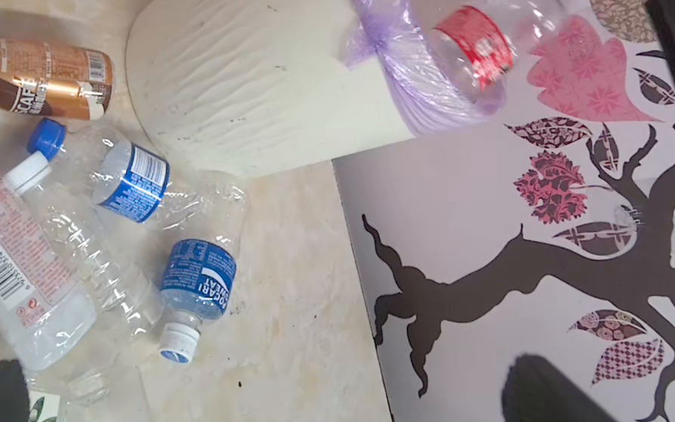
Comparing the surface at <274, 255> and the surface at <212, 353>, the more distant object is the surface at <274, 255>.
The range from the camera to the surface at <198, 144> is 18.6in.
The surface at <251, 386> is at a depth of 22.1in.
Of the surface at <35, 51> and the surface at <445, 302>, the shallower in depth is the surface at <35, 51>.
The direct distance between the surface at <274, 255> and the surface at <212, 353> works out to 5.6in.
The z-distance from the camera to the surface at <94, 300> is 16.7in.
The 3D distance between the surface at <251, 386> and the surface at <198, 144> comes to 9.6in.
